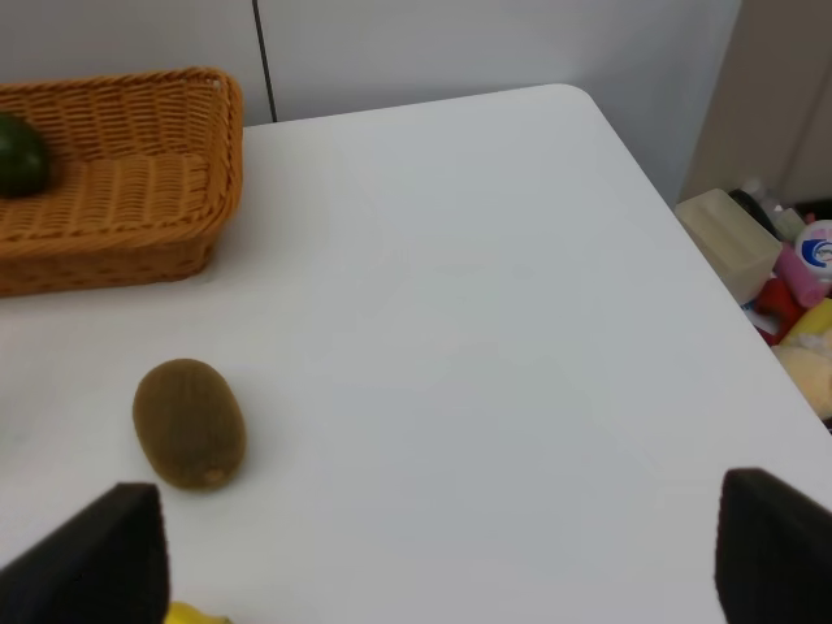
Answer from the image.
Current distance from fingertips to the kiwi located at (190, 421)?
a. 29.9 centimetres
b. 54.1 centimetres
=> a
